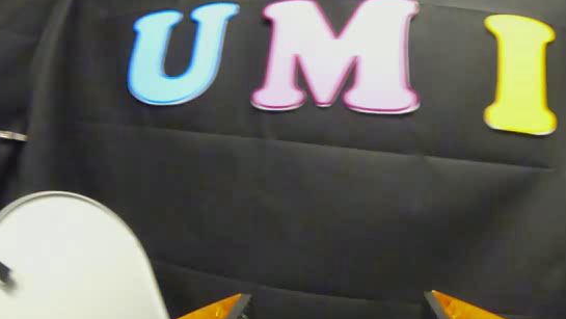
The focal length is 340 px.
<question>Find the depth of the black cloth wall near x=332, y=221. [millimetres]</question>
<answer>Approx. 720 millimetres.</answer>
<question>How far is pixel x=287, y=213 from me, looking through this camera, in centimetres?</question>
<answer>Approx. 75.4 centimetres.</answer>
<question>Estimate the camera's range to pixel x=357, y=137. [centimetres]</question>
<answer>Approx. 72.0 centimetres.</answer>
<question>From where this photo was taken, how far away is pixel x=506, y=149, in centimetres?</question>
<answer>Approx. 61.6 centimetres.</answer>
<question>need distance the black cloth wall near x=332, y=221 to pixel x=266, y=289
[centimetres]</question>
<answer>Approx. 25.1 centimetres.</answer>
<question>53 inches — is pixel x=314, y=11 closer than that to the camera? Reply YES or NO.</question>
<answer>YES.</answer>
